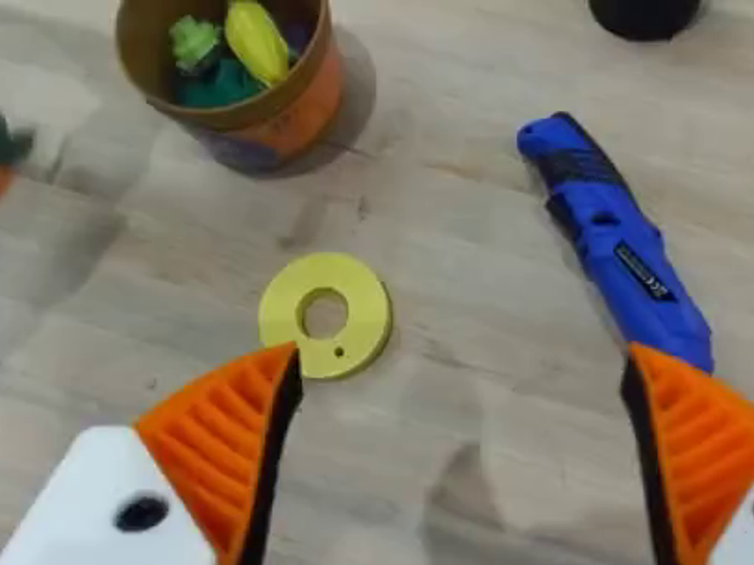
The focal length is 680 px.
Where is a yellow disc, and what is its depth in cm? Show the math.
Pixel: (326, 271)
Opposite edges: (278, 276), (377, 353)
Apparent size = √((377 − 278)² + (353 − 276)²) = 125 px
Physical size ≈ 9.0 cm
Distance from the camera = focal length × physical size ÷ apparent size = 680 × 9.0 ÷ 125 = 49.0 cm
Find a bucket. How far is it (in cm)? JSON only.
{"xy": [256, 132], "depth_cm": 44.1}
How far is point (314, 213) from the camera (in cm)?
49.8
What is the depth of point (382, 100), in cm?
51.7
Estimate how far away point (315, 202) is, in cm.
50.0
